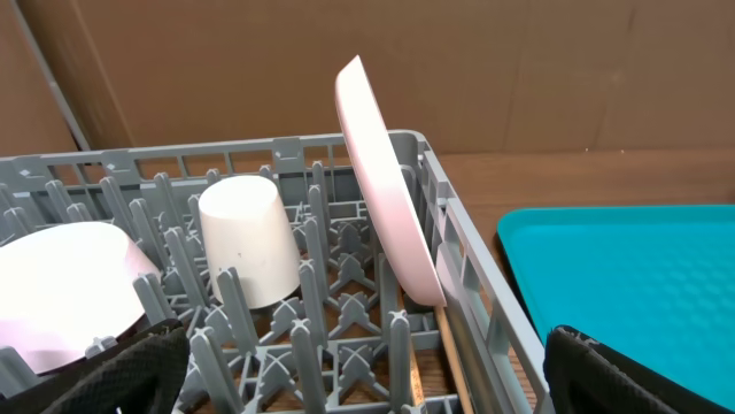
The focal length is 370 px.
Q: left or right of the gripper, the teal plastic serving tray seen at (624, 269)?
A: right
Q: The cup seen at (246, 228) right of the gripper?
A: Nope.
Q: Project the fingertip-to-cup seen at (246, 228) vector onto the approach axis: how long is it (cm)? Leave out the unit.
A: 15.3
Q: Would the gripper still be short of the teal plastic serving tray after advancing 40 centimeters in the direction it points?
A: Nope.
